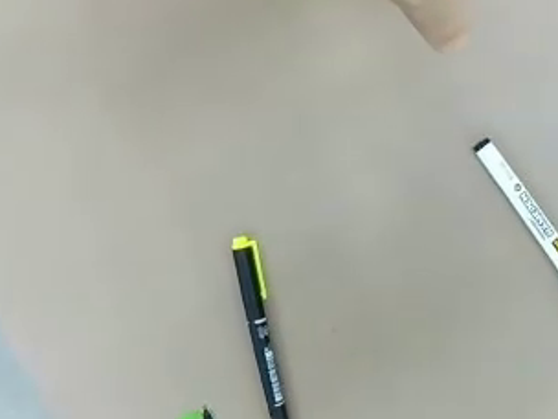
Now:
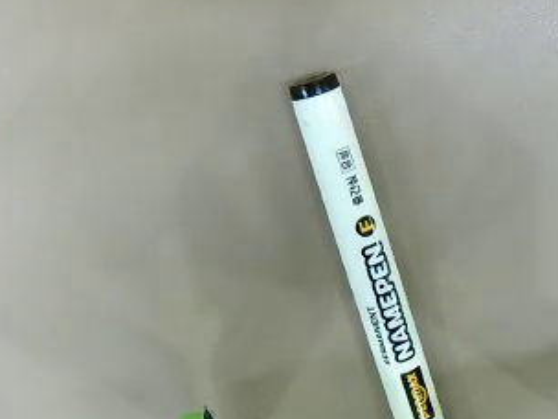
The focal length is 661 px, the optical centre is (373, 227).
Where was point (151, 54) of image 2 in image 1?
[418, 153]
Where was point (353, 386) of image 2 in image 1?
[540, 265]
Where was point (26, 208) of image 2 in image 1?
[380, 233]
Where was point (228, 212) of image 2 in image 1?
[466, 205]
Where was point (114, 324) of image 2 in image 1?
[431, 272]
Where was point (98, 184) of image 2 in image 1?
[410, 212]
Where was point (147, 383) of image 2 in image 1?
[451, 297]
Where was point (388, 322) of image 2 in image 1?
[543, 224]
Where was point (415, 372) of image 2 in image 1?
out of view
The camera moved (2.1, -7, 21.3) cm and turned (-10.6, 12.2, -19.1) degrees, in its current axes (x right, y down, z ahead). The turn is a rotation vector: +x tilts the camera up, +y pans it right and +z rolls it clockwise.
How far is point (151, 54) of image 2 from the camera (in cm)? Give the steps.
Match in image 1: (418, 153)
Lens distortion: too large to triangulate
Estimated depth ≈ 13.5 cm
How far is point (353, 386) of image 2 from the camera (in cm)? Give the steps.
Match in image 1: (540, 265)
Lens distortion: small
Without the rotation = (540, 265) rotated by (10.6, -12.2, 19.1) degrees = (397, 173)
Parallax in y = 173 − 386 = -213 px
Pixels from centre = 173 − 227 = -54 px
Depth = (focal length × move down − pixels from centre × move ahead) / parallax = (661 × (-7) − (-54) × 21.3) / (-213) = (-4627 − (-1150.2)) / (-213) = -3476.8 / (-213) = 16.3 cm
